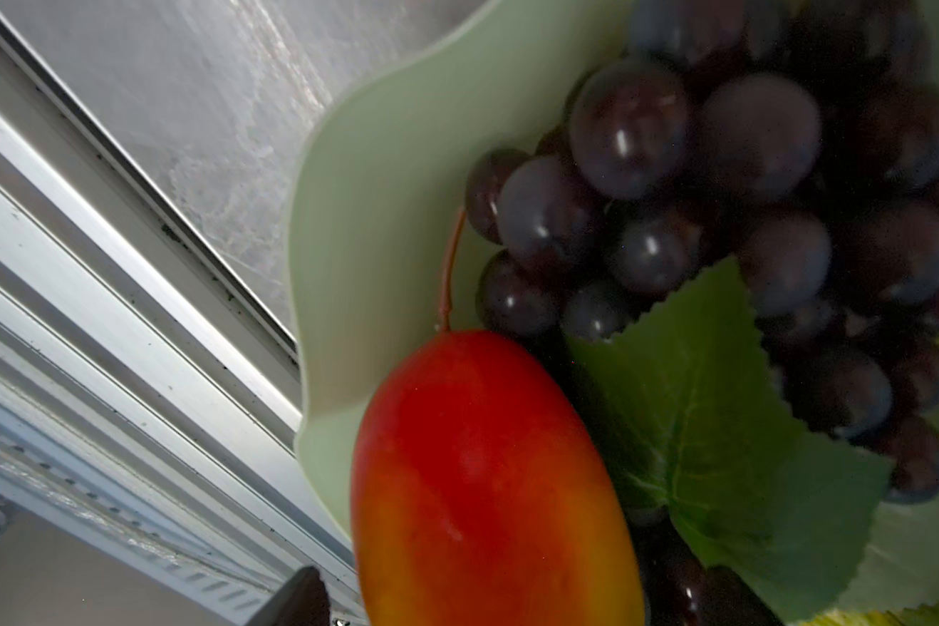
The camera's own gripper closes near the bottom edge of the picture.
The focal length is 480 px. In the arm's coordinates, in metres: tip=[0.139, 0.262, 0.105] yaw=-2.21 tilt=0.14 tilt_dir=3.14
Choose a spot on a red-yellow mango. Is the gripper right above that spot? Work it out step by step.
Red-yellow mango: at (498, 532)
Where the gripper would land: (503, 316)
Error right in the picture: about -0.005 m
Error up in the picture: about 0.029 m, ignoring height (the point only appears below the landing spot because of the viewpoint)
Picture right, in the arm's axes = (cos(yaw), sin(yaw)) = (cos(-2.21), sin(-2.21)) = (-0.597, -0.803)
Picture up, in the arm's axes = (-sin(yaw), cos(yaw)) = (0.803, -0.597)
Move = error right * picture right + error up * picture up = -0.005 * (-0.597, -0.803) + 0.029 * (0.803, -0.597) = (0.026, -0.013) m
Target = tip + move = (0.139, 0.262) + (0.026, -0.013) = (0.165, 0.249) m
Distance to move = sqrt(0.026^2 + (-0.013)^2) = 0.029 m
Lined up (within 0.02 m)? 0.029 >= 0.02, so no
